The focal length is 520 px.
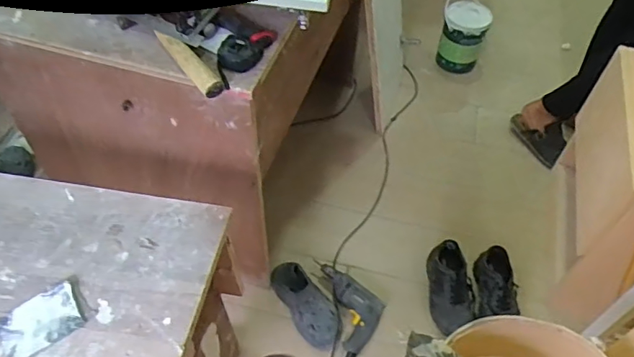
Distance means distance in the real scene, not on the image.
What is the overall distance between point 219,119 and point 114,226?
27.4 centimetres

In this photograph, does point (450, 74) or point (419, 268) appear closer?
point (419, 268)

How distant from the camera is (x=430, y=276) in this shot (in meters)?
1.505

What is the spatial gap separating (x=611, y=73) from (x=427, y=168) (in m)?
0.625

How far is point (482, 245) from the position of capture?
5.298ft

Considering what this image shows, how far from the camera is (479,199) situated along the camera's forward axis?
1.721m

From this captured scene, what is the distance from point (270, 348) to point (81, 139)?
2.271ft

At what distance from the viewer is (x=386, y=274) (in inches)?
59.11

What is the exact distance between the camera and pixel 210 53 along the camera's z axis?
94.8 cm

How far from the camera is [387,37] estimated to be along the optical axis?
181.9 cm

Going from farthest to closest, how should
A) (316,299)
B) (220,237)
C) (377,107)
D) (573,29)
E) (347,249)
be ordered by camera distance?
(573,29)
(377,107)
(347,249)
(316,299)
(220,237)

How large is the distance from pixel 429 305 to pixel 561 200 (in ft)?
1.782

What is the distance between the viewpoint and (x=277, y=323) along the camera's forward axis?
1395mm

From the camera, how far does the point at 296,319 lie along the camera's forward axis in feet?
4.518

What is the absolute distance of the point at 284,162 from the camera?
69.29 inches

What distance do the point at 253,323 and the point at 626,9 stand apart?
4.600 ft

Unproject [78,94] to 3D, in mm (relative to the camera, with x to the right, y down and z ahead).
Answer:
(-493, -173, 1073)

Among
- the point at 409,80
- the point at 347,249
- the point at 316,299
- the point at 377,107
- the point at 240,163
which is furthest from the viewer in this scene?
the point at 409,80

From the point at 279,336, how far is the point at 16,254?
71.6 cm

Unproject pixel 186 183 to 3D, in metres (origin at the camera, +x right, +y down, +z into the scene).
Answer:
(-0.298, 0.011, 1.193)

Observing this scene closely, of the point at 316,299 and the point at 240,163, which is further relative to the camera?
the point at 316,299

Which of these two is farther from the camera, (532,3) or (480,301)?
(532,3)

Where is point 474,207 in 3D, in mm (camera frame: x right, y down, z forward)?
(514, 95, 1697)
